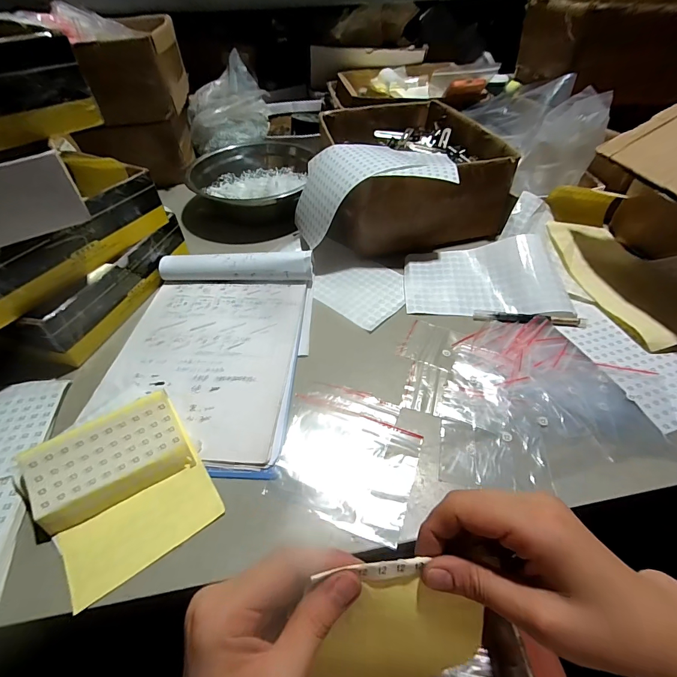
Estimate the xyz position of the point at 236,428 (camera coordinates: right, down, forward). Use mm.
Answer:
(-105, 93, 368)

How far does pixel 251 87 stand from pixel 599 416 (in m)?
0.870

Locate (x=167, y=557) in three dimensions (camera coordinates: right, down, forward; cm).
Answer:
(-13.9, 17.8, 29.2)

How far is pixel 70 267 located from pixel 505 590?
50.2 cm

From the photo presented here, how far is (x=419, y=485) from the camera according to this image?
329 millimetres

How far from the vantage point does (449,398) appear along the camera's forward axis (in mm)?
389

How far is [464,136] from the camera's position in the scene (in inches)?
24.85

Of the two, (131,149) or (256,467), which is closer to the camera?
(256,467)

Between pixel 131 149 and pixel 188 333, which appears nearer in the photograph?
pixel 188 333

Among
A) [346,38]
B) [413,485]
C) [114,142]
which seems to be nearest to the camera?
[413,485]

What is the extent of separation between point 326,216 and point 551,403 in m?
0.365

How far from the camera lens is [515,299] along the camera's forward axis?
478mm

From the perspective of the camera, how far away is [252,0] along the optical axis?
72.7cm

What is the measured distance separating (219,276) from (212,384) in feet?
0.589

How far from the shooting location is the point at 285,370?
16.29 inches

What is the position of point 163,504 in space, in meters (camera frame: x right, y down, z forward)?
(-0.156, 0.148, 0.319)

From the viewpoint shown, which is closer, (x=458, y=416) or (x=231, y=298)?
(x=458, y=416)

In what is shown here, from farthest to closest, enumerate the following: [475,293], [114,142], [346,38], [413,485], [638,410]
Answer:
1. [346,38]
2. [114,142]
3. [475,293]
4. [638,410]
5. [413,485]

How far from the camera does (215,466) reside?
13.49 inches

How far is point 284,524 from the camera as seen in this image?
0.306 m

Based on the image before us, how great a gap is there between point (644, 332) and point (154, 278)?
0.644 meters

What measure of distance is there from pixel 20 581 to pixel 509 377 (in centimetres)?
48.6

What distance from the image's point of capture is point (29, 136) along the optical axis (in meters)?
0.337
